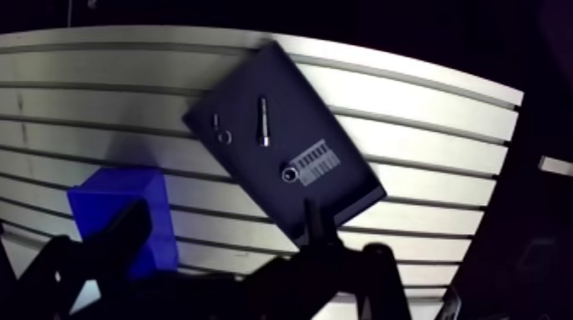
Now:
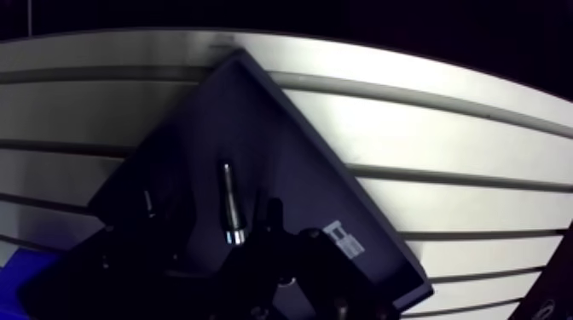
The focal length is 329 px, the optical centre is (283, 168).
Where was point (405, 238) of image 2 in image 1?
[367, 160]
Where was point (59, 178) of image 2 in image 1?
[153, 110]
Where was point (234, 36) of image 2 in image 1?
[272, 35]
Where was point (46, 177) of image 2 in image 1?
[143, 110]
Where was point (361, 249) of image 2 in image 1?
[338, 161]
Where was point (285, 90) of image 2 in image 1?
[296, 64]
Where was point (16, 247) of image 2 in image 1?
[99, 166]
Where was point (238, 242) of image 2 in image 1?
[265, 144]
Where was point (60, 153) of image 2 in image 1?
[158, 94]
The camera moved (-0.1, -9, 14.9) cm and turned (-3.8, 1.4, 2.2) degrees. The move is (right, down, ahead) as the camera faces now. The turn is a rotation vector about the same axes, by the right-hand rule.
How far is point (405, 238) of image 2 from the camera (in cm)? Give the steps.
Match in image 1: (367, 160)
Lens distortion: too large to triangulate
Depth by eye: about 22.5 cm
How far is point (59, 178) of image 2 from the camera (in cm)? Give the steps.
Match in image 1: (153, 110)
Lens distortion: too large to triangulate
Depth by eye: about 19.2 cm
